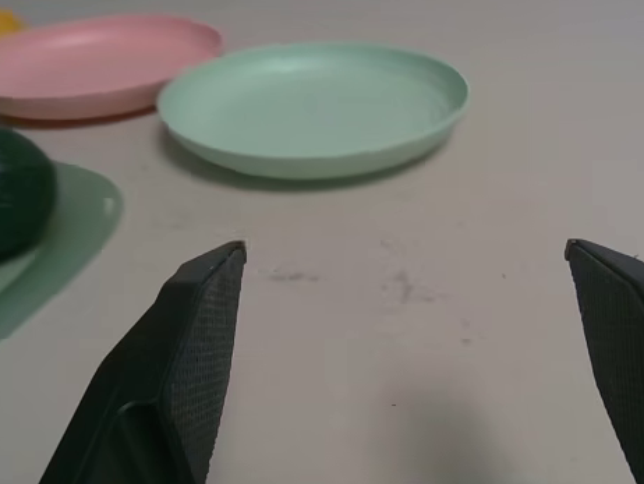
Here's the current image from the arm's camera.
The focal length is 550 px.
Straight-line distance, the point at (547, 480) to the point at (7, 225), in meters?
0.229

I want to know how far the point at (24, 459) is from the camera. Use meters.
0.175

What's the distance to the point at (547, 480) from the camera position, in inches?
6.1

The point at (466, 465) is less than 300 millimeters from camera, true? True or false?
True

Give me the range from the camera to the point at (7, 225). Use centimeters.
24.1

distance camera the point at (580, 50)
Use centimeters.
41.4

